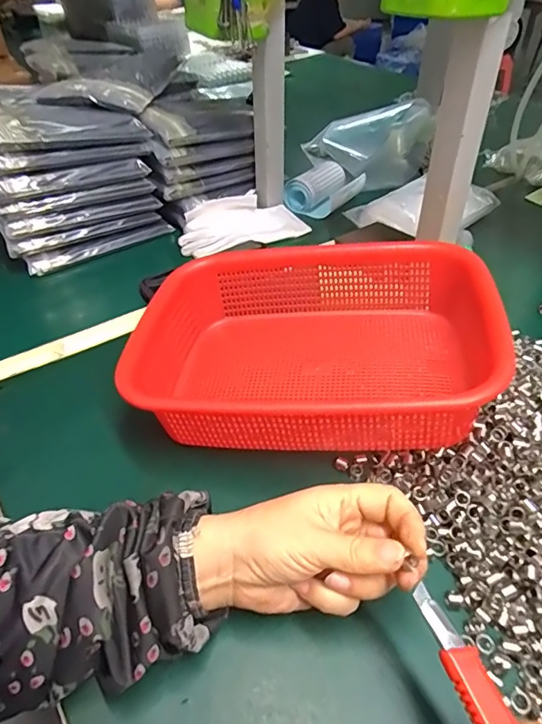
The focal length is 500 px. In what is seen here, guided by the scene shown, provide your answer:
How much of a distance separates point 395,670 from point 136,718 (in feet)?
0.48

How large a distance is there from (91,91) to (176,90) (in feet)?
0.47

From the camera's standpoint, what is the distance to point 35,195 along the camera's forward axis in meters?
0.58

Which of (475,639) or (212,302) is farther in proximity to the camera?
(212,302)

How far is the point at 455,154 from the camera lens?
1.399 ft

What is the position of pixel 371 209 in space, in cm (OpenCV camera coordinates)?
(13.5, -20.4, 65.2)

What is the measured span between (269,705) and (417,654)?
9.0cm

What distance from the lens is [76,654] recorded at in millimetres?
263

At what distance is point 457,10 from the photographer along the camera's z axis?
30.8 cm

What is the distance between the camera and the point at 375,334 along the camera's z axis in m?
0.49

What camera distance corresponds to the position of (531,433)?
35.8 cm

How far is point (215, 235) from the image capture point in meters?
0.68

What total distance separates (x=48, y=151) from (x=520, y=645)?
64.2 cm

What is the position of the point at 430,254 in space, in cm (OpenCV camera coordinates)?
(14.8, -10.0, 45.1)

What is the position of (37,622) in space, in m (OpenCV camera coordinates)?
(-0.121, 0.135, 0.269)

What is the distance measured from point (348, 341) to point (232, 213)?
306 mm

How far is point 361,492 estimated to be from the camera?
0.966 ft

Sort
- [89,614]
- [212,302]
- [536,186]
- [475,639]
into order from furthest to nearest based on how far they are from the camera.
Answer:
[536,186], [212,302], [475,639], [89,614]

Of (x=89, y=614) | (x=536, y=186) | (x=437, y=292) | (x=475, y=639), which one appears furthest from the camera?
(x=536, y=186)

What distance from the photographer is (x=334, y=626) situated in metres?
0.31

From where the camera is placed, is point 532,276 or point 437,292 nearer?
point 437,292

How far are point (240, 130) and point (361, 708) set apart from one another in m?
0.64
